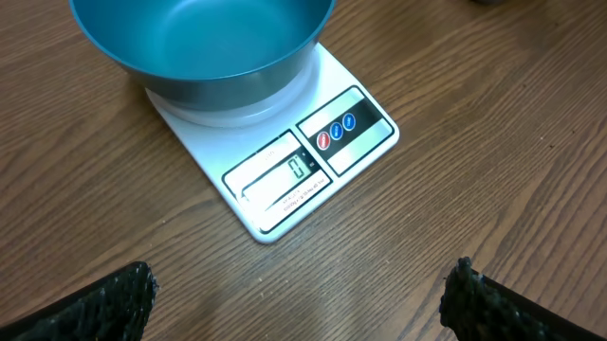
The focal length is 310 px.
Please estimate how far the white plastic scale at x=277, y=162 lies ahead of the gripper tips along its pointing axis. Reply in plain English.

148 mm more.

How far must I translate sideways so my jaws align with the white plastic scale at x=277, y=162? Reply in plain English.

21 mm left or so.

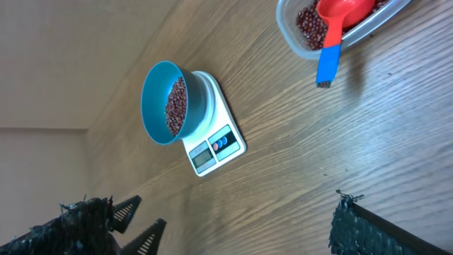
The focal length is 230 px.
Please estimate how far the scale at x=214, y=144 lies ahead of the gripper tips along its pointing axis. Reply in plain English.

348 mm more.

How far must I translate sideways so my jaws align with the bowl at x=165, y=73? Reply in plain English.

129 mm left or so.

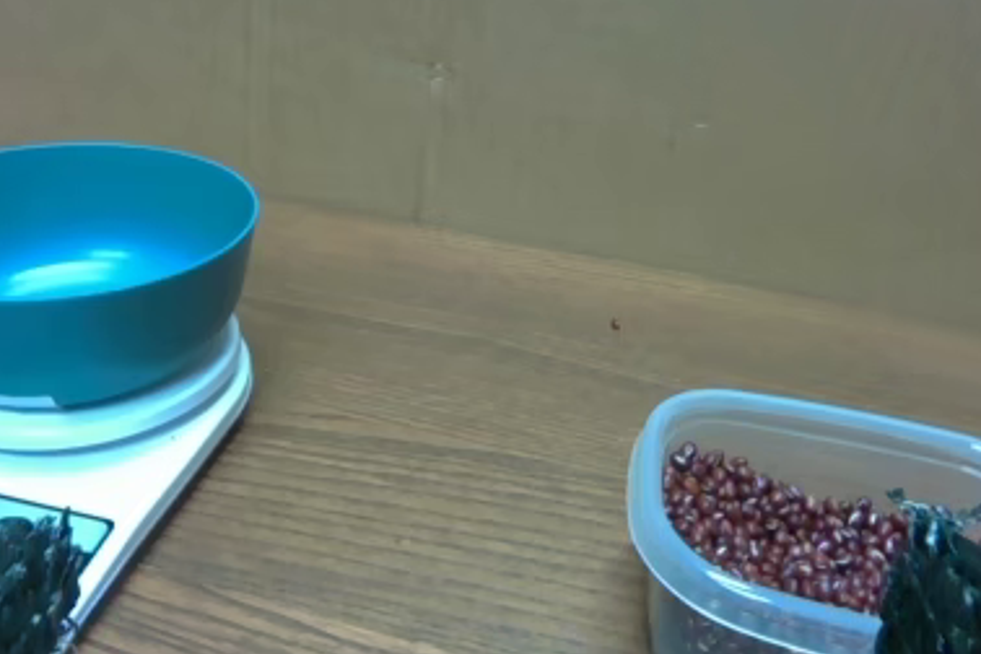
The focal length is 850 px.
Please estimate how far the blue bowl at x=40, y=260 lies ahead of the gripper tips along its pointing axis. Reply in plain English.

314 mm more.

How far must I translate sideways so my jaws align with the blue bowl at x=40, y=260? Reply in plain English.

229 mm left or so.

